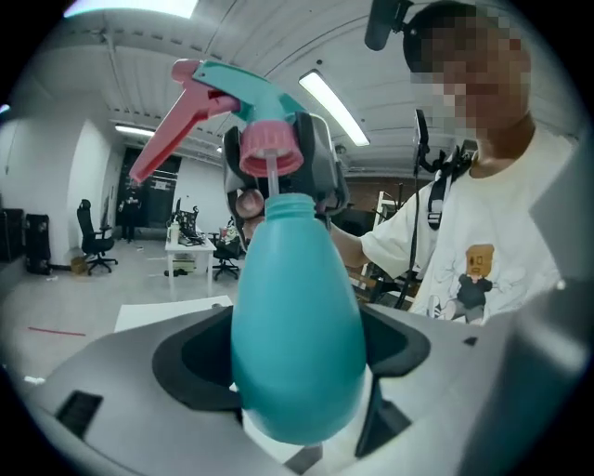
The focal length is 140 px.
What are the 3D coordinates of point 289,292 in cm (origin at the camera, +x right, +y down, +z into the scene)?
(-0.4, 3.1, 7.7)

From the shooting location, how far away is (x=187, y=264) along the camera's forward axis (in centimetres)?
231.8

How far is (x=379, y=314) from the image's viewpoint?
83mm

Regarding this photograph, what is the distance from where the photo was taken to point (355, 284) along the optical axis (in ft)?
7.733

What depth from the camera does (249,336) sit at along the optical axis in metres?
0.076

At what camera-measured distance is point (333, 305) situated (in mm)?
78

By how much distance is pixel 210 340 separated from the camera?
7.8 centimetres

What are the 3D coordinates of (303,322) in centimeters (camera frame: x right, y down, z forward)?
(0.5, 4.7, 7.2)

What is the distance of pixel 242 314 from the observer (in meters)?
0.081

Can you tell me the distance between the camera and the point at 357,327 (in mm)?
83

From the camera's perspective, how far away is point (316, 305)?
76 millimetres

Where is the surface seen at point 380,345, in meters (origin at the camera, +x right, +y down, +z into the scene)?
(0.063, 0.079, 0.079)
